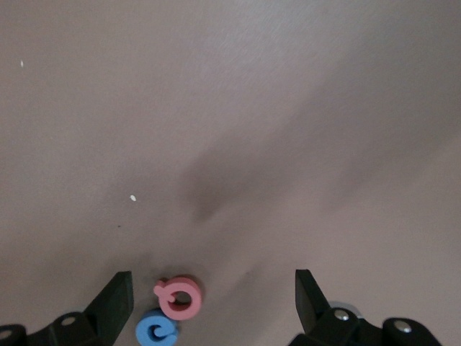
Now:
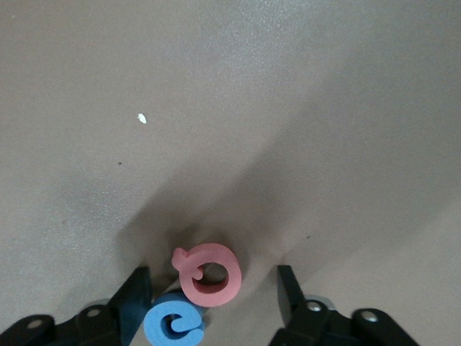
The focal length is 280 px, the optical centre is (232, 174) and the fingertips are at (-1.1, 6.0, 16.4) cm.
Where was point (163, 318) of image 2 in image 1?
[149, 328]
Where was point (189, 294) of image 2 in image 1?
[166, 311]
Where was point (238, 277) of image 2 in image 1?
[199, 300]
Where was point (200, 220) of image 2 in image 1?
[174, 261]
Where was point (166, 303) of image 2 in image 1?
[150, 317]
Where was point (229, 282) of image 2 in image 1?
[193, 304]
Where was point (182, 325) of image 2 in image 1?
[162, 332]
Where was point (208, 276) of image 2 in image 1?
[179, 299]
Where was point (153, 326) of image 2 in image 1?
[142, 333]
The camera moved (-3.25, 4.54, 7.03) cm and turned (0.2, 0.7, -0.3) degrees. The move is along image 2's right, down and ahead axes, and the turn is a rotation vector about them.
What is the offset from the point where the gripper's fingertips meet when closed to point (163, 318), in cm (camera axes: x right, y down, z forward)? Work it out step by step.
In image 1: (149, 328)
Lens distortion: small
Without the rotation = (149, 328) rotated by (-0.2, -0.7, 0.3) degrees = (144, 329)
Shift in x = 144 - 163 = -19 px
Pixels from centre = 144 - 232 = -88 px
Depth = (focal length * move right - pixels from centre * move ahead) / shift = (280 * (-3.25) - (-88) * 7.03) / (-19) = (-910 - (-618.64)) / (-19) = -291.36 / (-19) = 15.3 cm
Right of the camera = (x - centre x) * depth / focal length = (163 - 232) * 15.3 / 280 = -3.8 cm
Down from the camera = (y - centre y) * depth / focal length = (318 - 174) * 15.3 / 280 = 7.9 cm
From the fingertips = (right, down, depth) - fingertips = (-3.8, 7.9, 15.3) - (-1.1, 6.0, 16.4) = (-2.7, 1.9, -1.1) cm
Would the fingertips close on that exact spot? no
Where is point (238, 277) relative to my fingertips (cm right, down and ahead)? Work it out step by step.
In image 1: (199, 300)
Lens distortion: small
Without the rotation = (199, 300) rotated by (-0.2, -0.7, 0.3) degrees = (195, 301)
Shift in x = 195 - 238 = -43 px
Pixels from centre = 195 - 232 = -37 px
Depth = (focal length * move right - pixels from centre * move ahead) / shift = (280 * (-3.25) - (-37) * 7.03) / (-43) = (-910 - (-260.11)) / (-43) = -649.89 / (-43) = 15.1 cm
Right of the camera = (x - centre x) * depth / focal length = (238 - 232) * 15.1 / 280 = 0.3 cm
Down from the camera = (y - centre y) * depth / focal length = (277 - 174) * 15.1 / 280 = 5.6 cm
From the fingertips = (right, down, depth) - fingertips = (0.3, 5.6, 15.1) - (-1.1, 6.0, 16.4) = (1.4, -0.4, -1.3) cm
Would the fingertips close on that exact spot? yes
